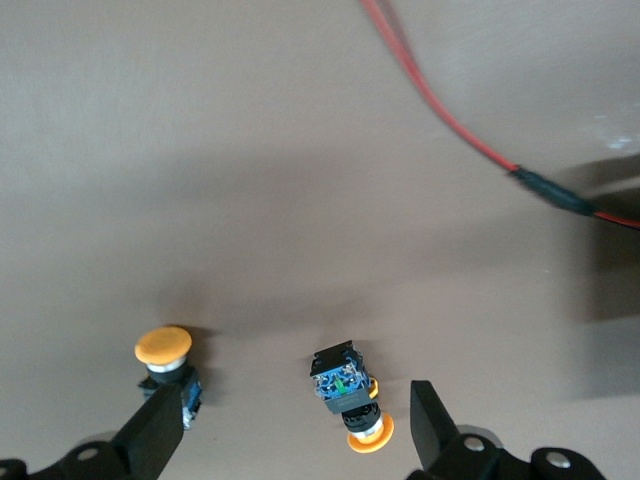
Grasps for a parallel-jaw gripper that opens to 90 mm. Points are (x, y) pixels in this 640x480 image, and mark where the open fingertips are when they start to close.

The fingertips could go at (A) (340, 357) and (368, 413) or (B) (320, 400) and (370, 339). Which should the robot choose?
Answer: B

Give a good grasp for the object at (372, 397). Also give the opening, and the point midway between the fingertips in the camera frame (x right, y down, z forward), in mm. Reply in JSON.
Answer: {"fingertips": [[319, 412], [407, 379]], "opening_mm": 77, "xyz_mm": [31, 121, 305]}

